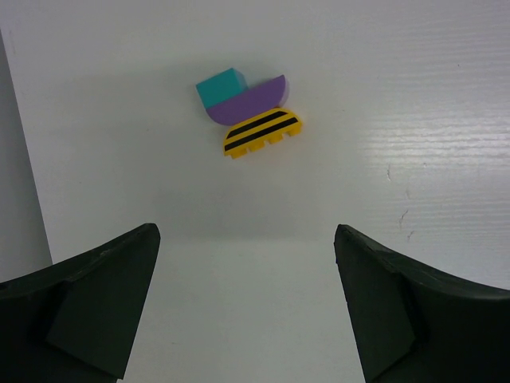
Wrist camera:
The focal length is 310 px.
Query: Is the teal brick at pixel (x=227, y=84) on the left or right of the gripper as seen in the photo?
1) left 2) right
Result: 1
Query: Could you work out how far sideways the hand has to go to line up with the curved purple brick at pixel (x=257, y=100)?
Result: right by 0.6 centimeters
Query: Estimate the distance from the camera to the teal brick at pixel (x=227, y=84).
1) 14.1 centimeters 2) 22.4 centimeters 3) 8.8 centimeters
Result: 2
